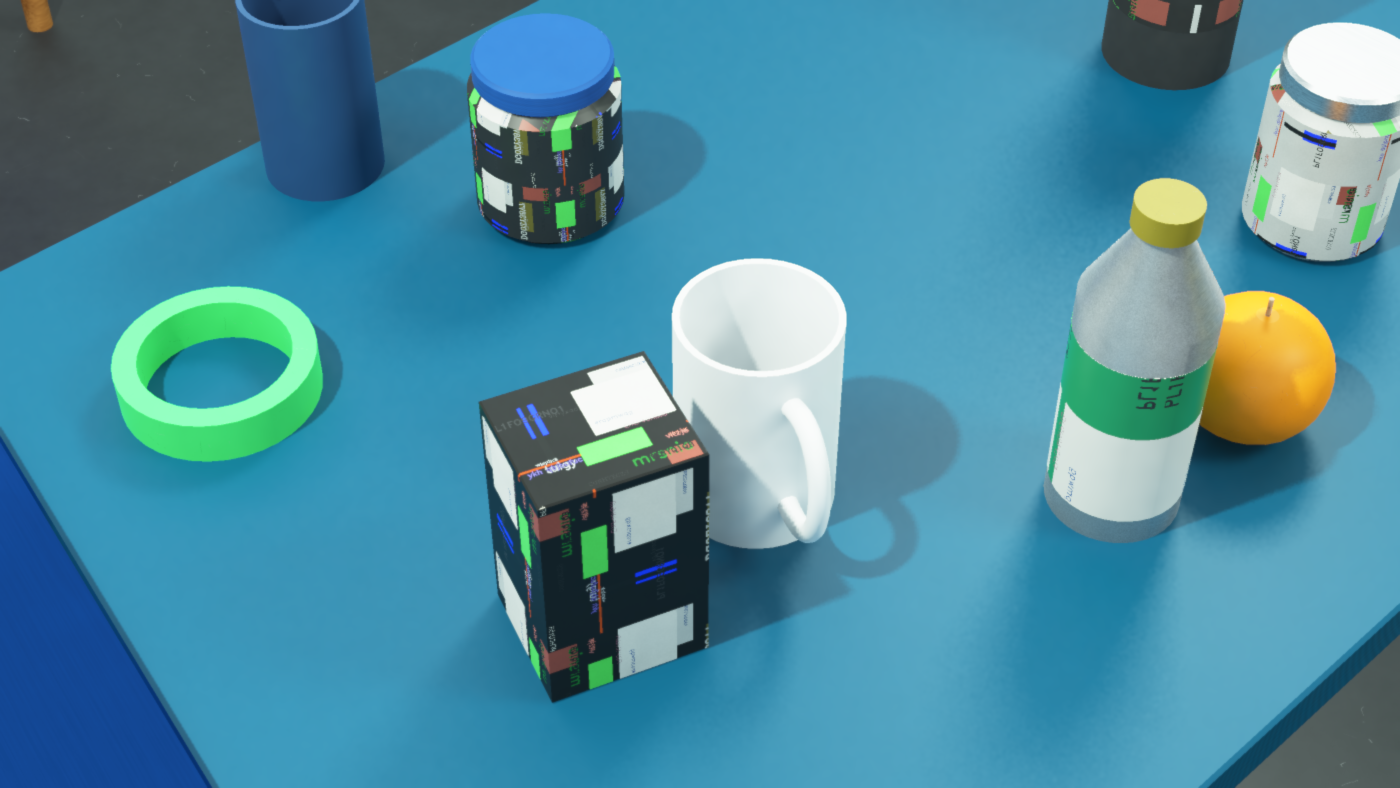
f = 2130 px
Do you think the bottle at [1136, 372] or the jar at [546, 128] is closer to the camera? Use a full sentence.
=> Depth-wise, of the bottle at [1136, 372] and the jar at [546, 128], the nearer is the bottle.
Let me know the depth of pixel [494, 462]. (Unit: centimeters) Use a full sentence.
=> Pixel [494, 462] sits 89cm from the camera.
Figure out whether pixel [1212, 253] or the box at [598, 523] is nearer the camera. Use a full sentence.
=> Checking the box at [598, 523] against pixel [1212, 253], the one with less depth is the box at [598, 523].
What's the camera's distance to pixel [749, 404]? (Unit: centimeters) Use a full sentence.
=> Pixel [749, 404] lies at roughly 92cm from the camera.
